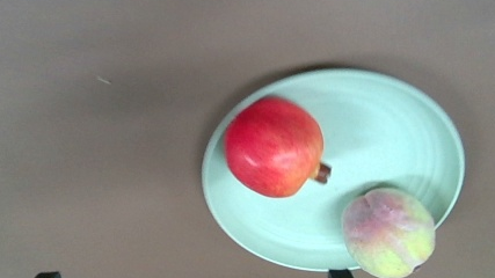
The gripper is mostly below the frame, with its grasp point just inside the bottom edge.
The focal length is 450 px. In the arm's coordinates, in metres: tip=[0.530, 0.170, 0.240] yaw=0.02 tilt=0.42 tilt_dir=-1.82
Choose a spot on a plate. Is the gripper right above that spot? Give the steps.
Plate: at (398, 124)
Where the gripper would land: (242, 45)
Offset right in the picture ≈ 0.134 m
Offset up in the picture ≈ -0.064 m
Picture right, in the arm's axes = (cos(yaw), sin(yaw)) = (cos(0.02), sin(0.02)) = (1.000, 0.020)
Picture up, in the arm's axes = (-sin(yaw), cos(yaw)) = (-0.020, 1.000)
Move = offset right × picture right + offset up × picture up = 0.134 × (1.000, 0.020) + (-0.064) × (-0.020, 1.000) = (0.135, -0.061) m
Goal = tip + move = (0.530, 0.170) + (0.135, -0.061) = (0.665, 0.109) m
Length of the move = √(0.135² + (-0.061)²) = 0.148 m
Lined up (within 0.02 m)? 0.148 ≥ 0.02, so no
